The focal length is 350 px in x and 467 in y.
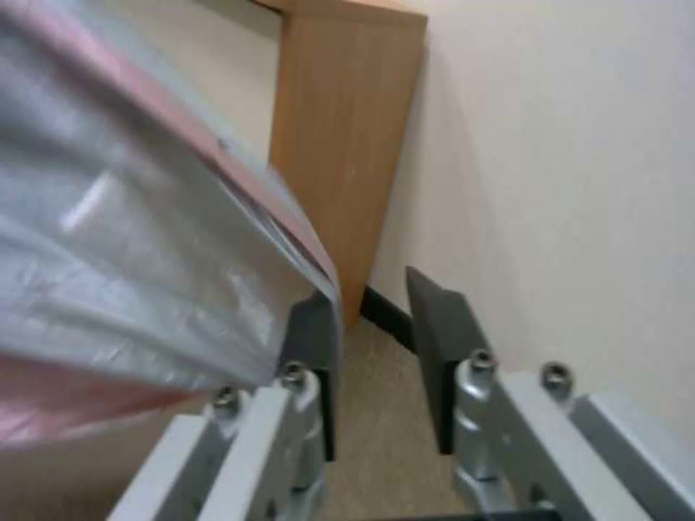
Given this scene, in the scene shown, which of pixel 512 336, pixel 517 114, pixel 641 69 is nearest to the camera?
pixel 641 69

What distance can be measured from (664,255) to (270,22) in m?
0.54

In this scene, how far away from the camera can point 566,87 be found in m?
0.47

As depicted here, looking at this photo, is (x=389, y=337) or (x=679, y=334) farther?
(x=389, y=337)

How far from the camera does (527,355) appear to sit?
598 mm

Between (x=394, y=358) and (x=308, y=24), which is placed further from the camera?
(x=394, y=358)

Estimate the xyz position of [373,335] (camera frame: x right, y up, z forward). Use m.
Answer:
(0.053, -0.111, 0.718)

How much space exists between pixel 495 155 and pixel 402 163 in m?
0.15

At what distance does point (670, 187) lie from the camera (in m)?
0.44

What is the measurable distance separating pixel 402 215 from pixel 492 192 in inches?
6.32

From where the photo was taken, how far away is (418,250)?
650 millimetres

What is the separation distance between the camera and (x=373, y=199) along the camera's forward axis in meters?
0.59

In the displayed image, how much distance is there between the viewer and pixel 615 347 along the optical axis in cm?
52.5

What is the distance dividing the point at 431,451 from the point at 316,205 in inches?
14.53

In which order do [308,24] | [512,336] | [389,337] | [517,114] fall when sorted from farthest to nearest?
[389,337], [512,336], [517,114], [308,24]

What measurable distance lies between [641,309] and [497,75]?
32.3 cm

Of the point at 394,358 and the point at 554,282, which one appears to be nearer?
the point at 554,282

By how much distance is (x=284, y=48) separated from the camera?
0.30 meters

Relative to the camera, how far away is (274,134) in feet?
1.08

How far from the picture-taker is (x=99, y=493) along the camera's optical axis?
428 millimetres

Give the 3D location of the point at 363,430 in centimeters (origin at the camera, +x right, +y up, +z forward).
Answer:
(2.5, -20.6, 57.8)

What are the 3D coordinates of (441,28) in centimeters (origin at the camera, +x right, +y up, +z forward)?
(14.2, 26.6, 52.9)

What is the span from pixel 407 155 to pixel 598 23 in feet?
0.94
